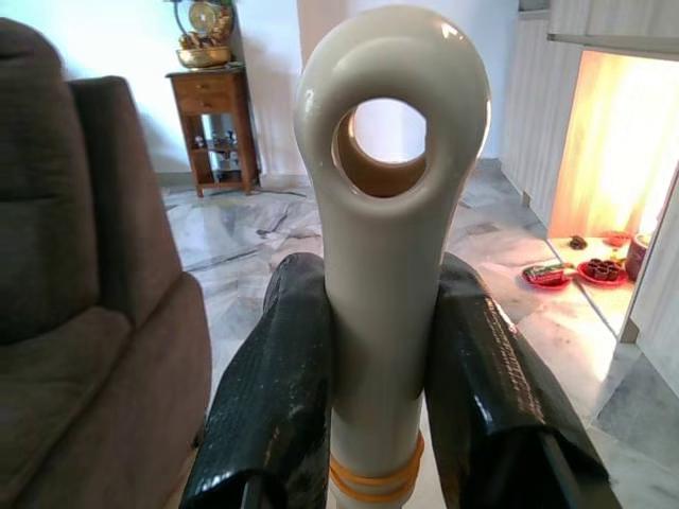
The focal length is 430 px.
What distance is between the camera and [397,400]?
0.282ft

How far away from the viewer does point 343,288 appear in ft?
0.244

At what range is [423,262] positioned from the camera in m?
0.071

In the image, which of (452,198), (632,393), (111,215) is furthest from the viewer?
(632,393)

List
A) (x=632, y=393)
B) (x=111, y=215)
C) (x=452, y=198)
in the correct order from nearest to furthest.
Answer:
(x=452, y=198) → (x=111, y=215) → (x=632, y=393)

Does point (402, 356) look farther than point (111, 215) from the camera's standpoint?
No

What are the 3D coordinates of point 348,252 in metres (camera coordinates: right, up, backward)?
(0.001, 0.000, -0.070)

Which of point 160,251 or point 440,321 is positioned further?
point 160,251

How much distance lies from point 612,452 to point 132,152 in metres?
1.171

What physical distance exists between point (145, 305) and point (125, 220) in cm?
15.5

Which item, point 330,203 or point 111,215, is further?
point 111,215

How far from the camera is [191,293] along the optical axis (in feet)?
2.773

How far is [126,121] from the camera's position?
76.5cm

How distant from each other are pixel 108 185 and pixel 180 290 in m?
0.226

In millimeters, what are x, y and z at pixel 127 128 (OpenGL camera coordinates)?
(-380, 222, -767)

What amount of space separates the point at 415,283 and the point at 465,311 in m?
0.012

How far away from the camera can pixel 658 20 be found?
1.124m

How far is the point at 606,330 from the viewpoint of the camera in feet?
4.326

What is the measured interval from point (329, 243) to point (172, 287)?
0.812 meters

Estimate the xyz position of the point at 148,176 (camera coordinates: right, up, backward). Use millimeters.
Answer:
(-357, 142, -794)

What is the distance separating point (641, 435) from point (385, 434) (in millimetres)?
1194

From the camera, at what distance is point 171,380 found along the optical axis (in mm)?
785

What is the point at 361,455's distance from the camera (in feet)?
0.302
